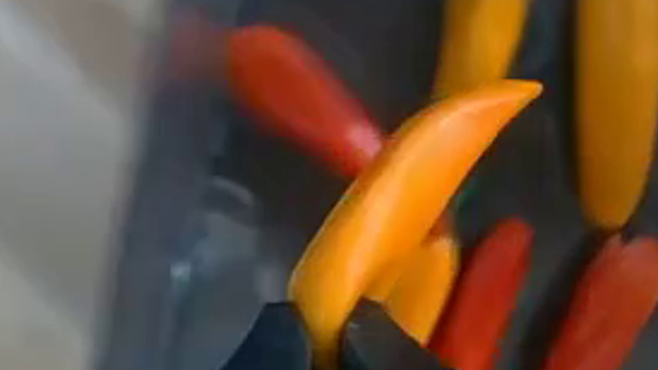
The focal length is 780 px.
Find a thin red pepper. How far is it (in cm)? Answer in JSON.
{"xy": [623, 284], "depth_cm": 16.2}
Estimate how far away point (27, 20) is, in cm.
16.7
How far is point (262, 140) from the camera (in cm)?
17.0
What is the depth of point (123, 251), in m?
0.175
